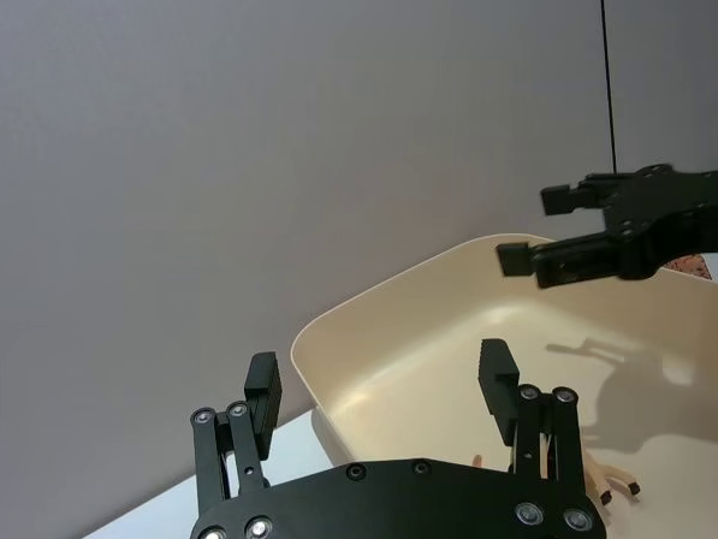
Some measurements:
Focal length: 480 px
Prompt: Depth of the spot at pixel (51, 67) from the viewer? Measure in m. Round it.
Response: 0.28 m

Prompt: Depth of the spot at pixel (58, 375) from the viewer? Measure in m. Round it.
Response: 0.32 m

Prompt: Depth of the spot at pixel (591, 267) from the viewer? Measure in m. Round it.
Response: 0.22 m

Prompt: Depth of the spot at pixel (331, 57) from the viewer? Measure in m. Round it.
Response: 0.35 m

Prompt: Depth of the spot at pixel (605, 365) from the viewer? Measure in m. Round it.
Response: 0.37 m

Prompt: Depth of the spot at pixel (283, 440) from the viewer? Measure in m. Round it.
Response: 0.39 m

